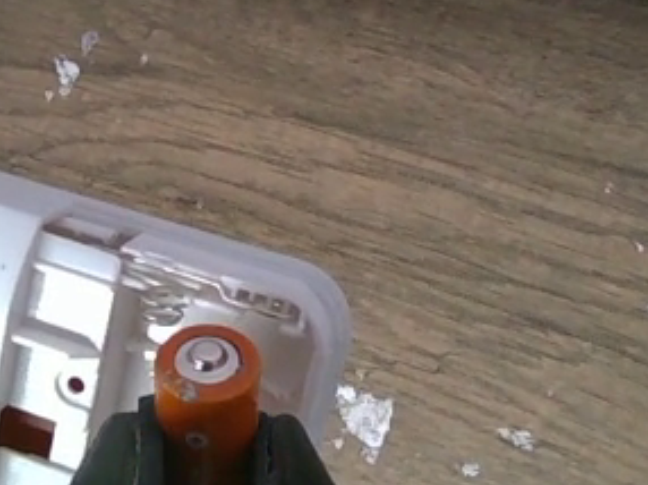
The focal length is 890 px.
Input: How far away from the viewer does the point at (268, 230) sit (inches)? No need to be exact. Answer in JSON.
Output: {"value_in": 11}
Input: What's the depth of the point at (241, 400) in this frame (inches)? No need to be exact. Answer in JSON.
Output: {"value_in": 3}
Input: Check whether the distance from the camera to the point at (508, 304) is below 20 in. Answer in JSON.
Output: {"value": true}
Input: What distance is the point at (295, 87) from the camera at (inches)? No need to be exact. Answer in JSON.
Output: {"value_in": 11}
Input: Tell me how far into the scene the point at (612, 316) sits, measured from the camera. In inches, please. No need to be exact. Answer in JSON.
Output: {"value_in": 10}
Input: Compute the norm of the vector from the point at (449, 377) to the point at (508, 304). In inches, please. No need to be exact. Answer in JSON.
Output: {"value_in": 1}
